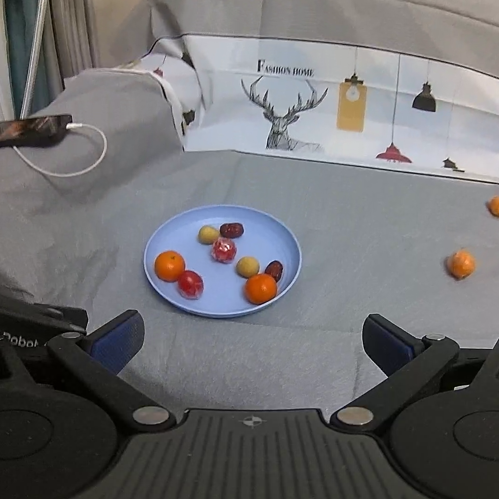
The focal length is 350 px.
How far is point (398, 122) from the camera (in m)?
0.700
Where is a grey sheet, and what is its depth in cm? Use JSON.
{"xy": [376, 233], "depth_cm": 50.8}
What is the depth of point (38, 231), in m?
0.334
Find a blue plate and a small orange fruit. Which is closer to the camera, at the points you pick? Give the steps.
Blue plate: at (266, 239), depth ≈ 47.9 cm
Small orange fruit: at (168, 265), depth ≈ 40.8 cm
Depths: 40.8 < 47.9
Answer: small orange fruit
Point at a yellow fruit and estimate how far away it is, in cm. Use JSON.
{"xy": [248, 267], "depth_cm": 42.3}
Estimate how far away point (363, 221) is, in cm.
52.9
